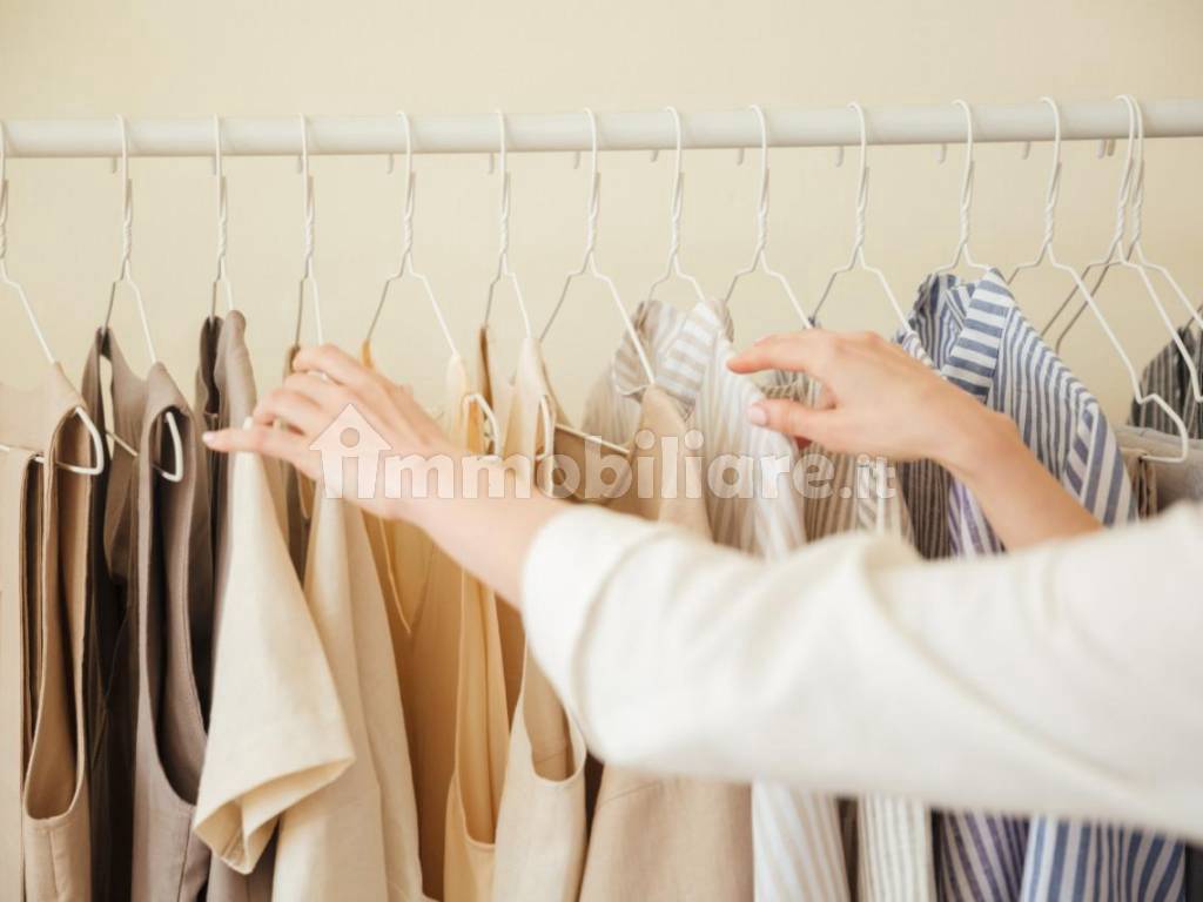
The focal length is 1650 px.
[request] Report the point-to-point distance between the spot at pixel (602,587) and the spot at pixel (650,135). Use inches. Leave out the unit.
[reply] 18
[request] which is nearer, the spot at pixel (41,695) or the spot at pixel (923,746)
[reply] spot at pixel (923,746)
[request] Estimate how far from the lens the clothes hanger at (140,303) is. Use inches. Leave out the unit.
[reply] 41
